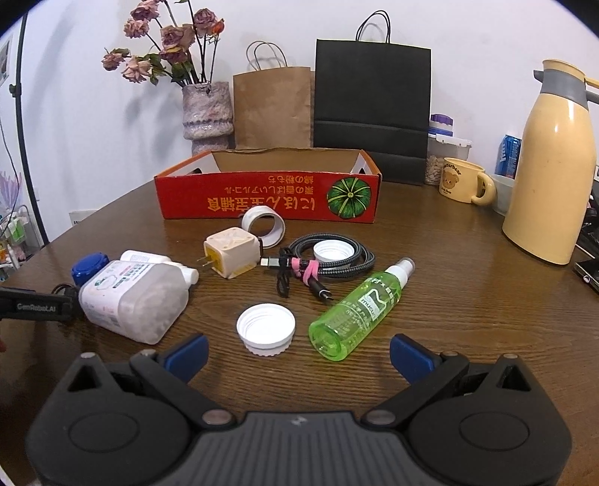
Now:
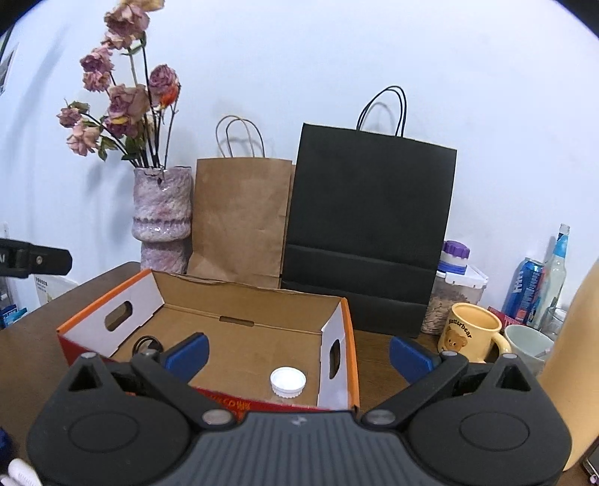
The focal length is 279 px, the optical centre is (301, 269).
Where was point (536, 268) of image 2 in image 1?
[515, 141]
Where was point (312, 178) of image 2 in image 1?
[328, 74]
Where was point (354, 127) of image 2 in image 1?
[354, 39]
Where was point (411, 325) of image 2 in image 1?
[416, 175]
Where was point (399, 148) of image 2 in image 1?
[387, 50]
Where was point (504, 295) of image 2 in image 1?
[494, 164]
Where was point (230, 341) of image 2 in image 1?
hidden
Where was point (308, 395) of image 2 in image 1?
hidden
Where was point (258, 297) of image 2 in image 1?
[298, 156]
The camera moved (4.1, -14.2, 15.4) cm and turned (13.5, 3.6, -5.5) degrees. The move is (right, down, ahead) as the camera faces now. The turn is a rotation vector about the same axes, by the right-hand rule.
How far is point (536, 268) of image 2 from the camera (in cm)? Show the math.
Same point in image 1: (515, 141)
Lens distortion: too large to triangulate
Depth ≈ 42.3 cm
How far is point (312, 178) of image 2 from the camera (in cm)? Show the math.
Same point in image 1: (328, 74)
Lens distortion: too large to triangulate
Depth ≈ 40.9 cm
